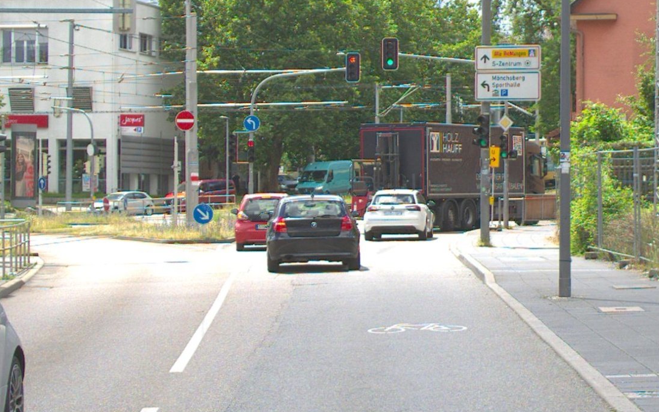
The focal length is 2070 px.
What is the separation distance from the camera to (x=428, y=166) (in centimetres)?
6951

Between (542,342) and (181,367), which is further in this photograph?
(542,342)

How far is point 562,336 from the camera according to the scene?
21257mm

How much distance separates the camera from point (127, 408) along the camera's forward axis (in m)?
15.9

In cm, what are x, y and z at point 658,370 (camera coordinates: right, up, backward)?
(275, -137, -1720)

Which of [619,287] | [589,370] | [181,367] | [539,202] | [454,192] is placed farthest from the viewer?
[539,202]

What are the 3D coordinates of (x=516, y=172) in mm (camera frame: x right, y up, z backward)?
(5880, 1029, -64922)

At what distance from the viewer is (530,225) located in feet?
248

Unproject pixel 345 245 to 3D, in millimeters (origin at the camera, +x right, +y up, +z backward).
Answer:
(289, -720, -37322)

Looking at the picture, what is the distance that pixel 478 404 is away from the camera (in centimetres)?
1522

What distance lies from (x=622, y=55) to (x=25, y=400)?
51.4 m

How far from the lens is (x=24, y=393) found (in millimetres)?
12305

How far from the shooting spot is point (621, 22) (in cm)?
6197

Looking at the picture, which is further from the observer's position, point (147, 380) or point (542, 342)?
point (542, 342)

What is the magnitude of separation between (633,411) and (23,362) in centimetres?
441

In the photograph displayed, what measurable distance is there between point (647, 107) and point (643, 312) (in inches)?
1246

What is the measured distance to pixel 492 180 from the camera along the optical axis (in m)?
72.3

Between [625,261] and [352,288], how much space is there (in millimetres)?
5935

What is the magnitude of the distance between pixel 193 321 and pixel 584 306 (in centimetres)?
504

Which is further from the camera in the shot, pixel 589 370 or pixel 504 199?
pixel 504 199

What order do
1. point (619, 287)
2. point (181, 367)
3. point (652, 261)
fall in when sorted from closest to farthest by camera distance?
point (181, 367) < point (619, 287) < point (652, 261)

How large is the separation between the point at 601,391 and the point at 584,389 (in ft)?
0.45

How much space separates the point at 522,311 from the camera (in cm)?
2650
